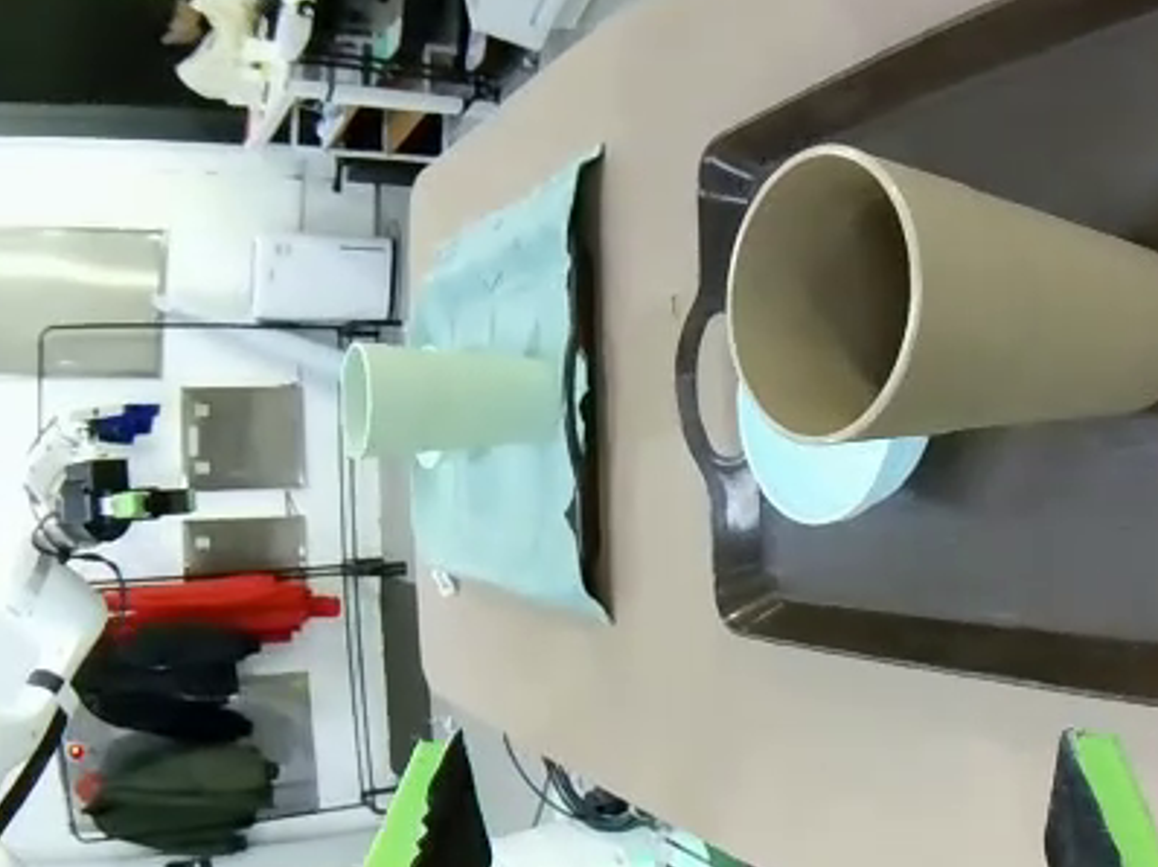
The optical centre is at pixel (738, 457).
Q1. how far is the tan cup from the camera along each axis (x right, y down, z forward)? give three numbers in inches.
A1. (1.7, -1.6, 14.1)

